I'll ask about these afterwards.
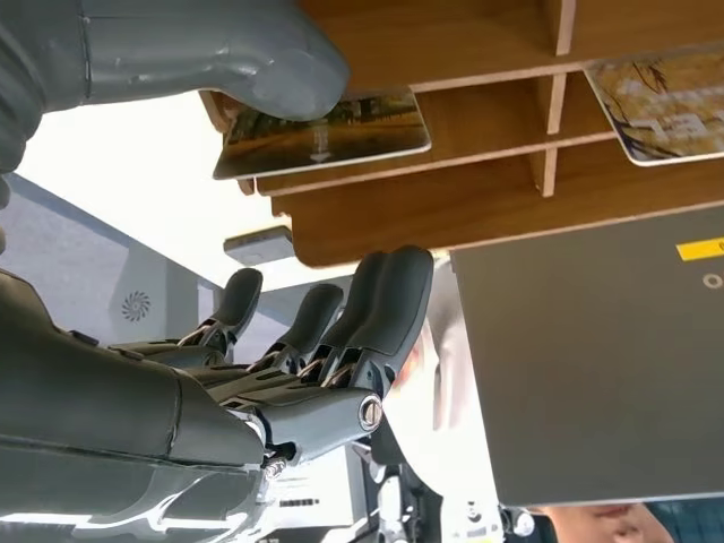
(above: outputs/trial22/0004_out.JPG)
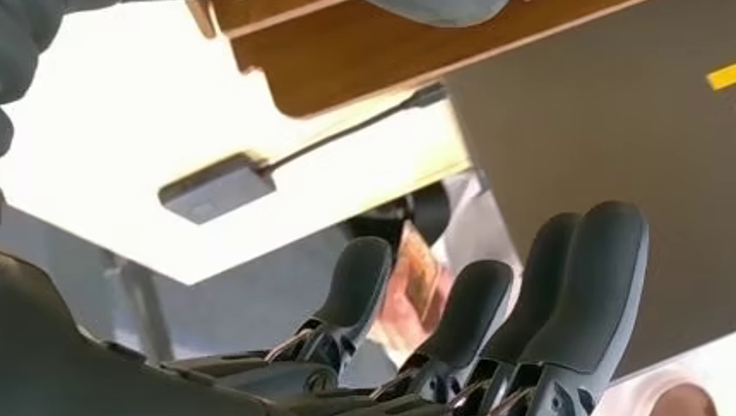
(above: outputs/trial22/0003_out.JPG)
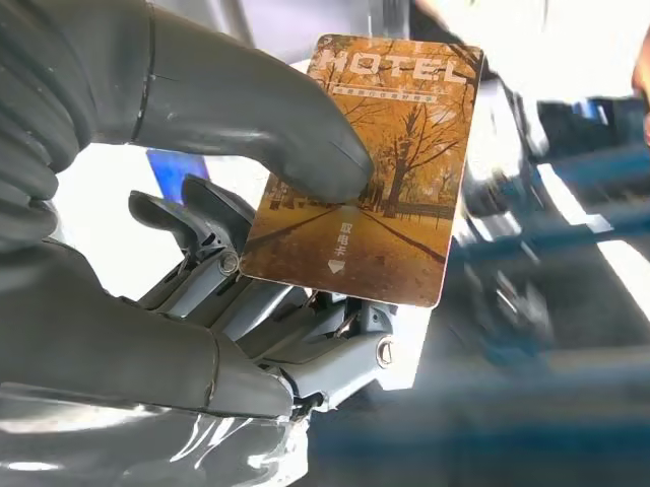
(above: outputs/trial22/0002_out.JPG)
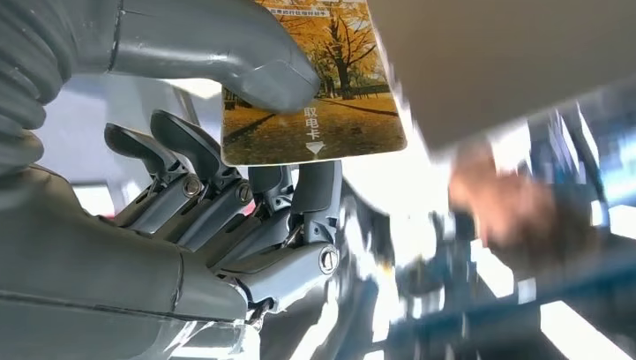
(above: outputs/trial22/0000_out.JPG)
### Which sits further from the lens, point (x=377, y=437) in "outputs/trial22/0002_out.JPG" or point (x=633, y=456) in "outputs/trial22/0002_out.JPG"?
Point (x=377, y=437) in "outputs/trial22/0002_out.JPG"

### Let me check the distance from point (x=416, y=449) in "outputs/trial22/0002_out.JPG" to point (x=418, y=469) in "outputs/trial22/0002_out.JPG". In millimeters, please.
Approx. 92 mm

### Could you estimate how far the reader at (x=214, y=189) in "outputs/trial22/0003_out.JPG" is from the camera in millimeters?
Approx. 587 mm

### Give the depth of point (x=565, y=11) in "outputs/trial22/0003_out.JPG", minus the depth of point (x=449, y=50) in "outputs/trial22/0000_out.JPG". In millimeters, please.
-69 mm

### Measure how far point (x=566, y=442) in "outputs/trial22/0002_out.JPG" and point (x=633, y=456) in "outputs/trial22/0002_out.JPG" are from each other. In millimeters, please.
Approx. 275 mm

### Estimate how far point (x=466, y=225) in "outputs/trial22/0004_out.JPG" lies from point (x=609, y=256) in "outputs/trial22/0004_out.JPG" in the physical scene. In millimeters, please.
Approx. 197 mm

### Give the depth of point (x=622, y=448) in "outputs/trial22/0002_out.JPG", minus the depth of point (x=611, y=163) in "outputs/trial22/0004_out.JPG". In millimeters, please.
1652 mm

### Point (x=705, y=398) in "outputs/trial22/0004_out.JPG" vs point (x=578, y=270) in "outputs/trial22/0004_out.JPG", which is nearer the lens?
Point (x=705, y=398) in "outputs/trial22/0004_out.JPG"

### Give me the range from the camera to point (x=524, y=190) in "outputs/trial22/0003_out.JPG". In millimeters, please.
Approx. 400 mm

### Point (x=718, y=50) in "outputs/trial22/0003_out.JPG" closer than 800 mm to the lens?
Yes

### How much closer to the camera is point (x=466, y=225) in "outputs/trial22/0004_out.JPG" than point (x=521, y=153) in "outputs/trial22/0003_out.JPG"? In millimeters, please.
233 mm

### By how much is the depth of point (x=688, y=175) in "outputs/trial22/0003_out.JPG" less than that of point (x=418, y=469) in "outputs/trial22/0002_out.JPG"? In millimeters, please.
1759 mm

